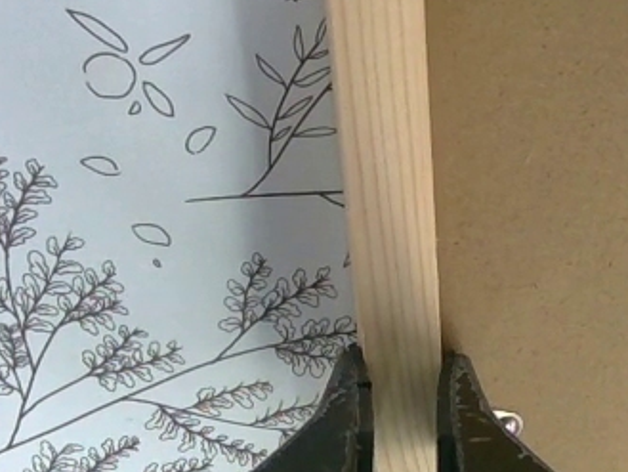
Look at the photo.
Camera distance of point (495, 234)? Measure in centimeters. Reply in plain English.
Relative to the camera, point (495, 234) sits at a depth of 14.4 cm.
Is the gap between the camera and point (170, 314) smaller than 8 cm?
No.
Determine whether point (439, 390) is located at a distance greater than 20 cm from the camera.
No.
how far away is point (495, 234) from point (39, 260)
Measure in centimeters. Reply in plain English.
The distance from point (39, 260) to point (495, 234) is 8.6 cm.
Relative to the camera, is point (115, 417) nearer than point (615, 102)?
No.
Guess how far point (39, 260) is from the lens. Measure in centimeters. Reply in plain English.
In this image, the depth of point (39, 260) is roughly 14.7 cm.
